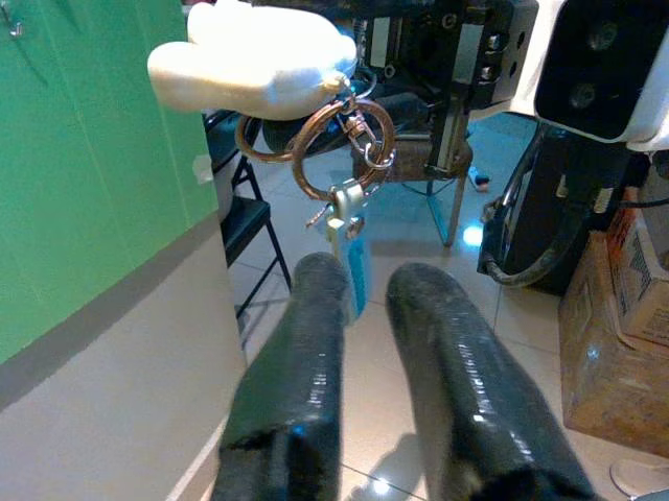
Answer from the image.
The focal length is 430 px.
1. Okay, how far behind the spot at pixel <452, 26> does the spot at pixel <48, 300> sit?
roughly 31.8 centimetres
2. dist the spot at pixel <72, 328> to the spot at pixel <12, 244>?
roughly 15.1 centimetres
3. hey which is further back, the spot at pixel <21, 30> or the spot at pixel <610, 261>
the spot at pixel <610, 261>
